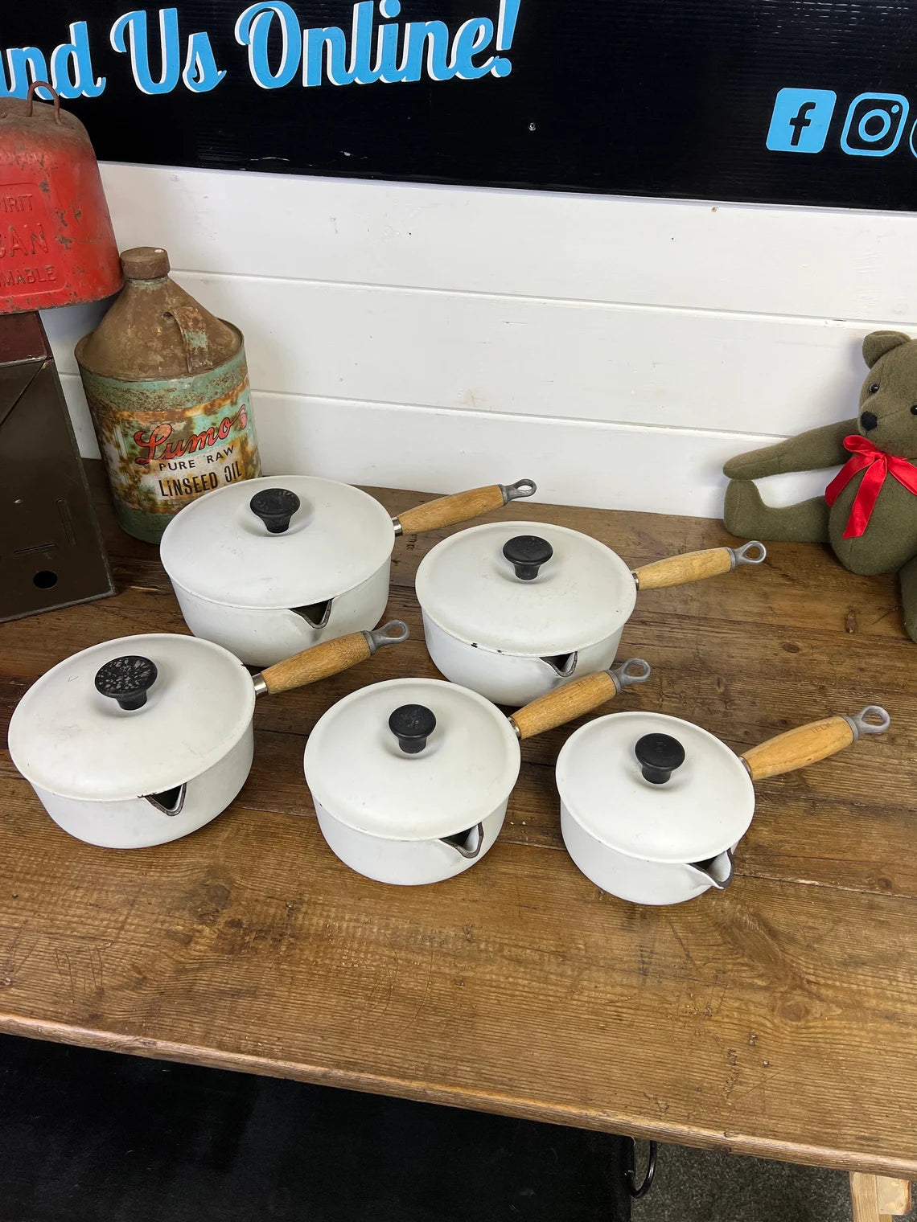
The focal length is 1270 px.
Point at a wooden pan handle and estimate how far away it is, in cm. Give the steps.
Position in the image: (328, 658)
Endpoints: (256, 686), (406, 627)
Size in the image = sqrt((406 - 256)**2 + (686 - 627)**2) = 161 px
Real size ~ 14.5 cm
Depth = focal length * real size / size in the image = 1270 * 14.5 / 161 = 114.4 cm
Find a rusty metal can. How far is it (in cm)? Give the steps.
Position in the image: (166, 396)
Endpoints: (150, 247), (159, 538)
Size in the image = sqrt((159 - 150)**2 + (538 - 247)**2) = 291 px
Real size ~ 29.6 cm
Depth = focal length * real size / size in the image = 1270 * 29.6 / 291 = 129.2 cm
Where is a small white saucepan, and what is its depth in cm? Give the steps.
Position in the image: (155, 730)
Endpoints: (30, 781), (405, 631)
Size in the image = sqrt((405 - 30)**2 + (781 - 631)**2) = 404 px
Real size ~ 33.3 cm
Depth = focal length * real size / size in the image = 1270 * 33.3 / 404 = 104.7 cm
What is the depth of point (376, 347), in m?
1.424
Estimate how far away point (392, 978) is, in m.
0.992
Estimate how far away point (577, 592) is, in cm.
116.5
